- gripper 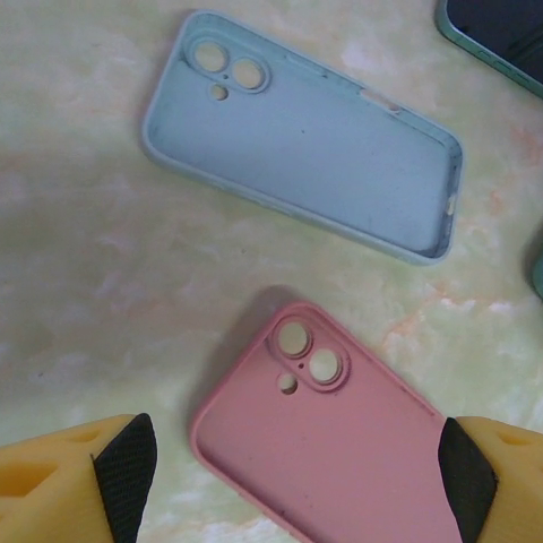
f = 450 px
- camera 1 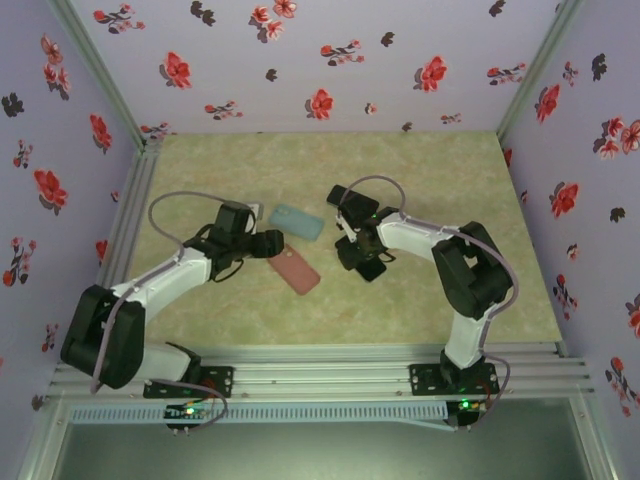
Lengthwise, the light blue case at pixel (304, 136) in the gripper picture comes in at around 15.2 cm.
